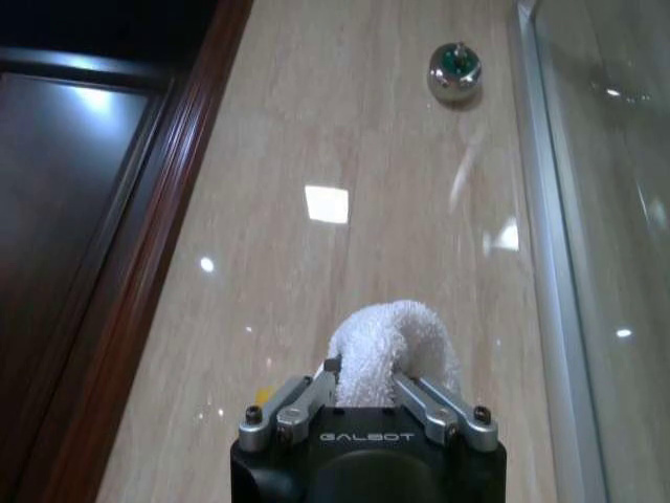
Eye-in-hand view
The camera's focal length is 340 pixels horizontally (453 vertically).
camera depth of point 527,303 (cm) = 42.1
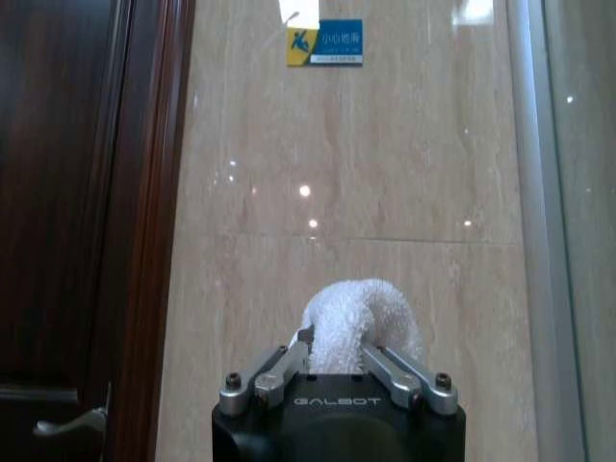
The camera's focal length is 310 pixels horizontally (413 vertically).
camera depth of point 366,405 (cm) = 12.0
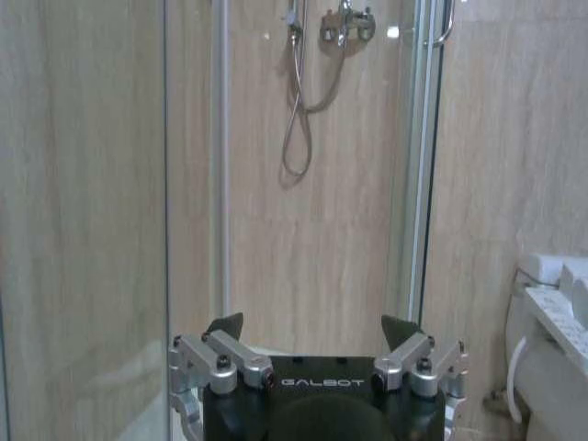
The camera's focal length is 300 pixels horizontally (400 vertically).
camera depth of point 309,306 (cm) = 119.0
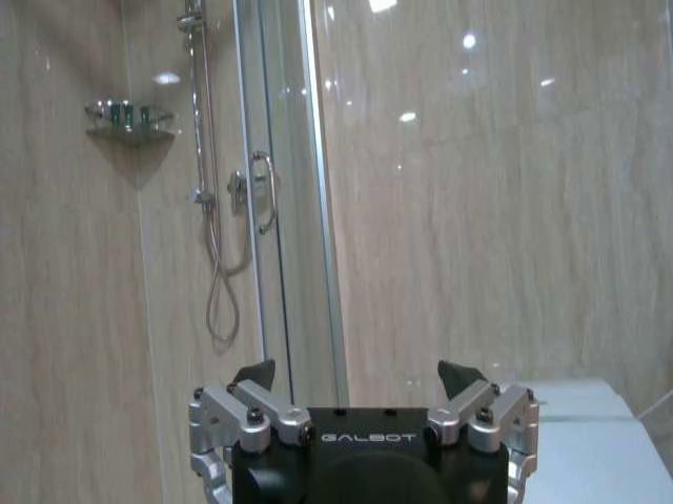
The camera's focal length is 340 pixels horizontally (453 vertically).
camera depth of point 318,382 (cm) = 120.6
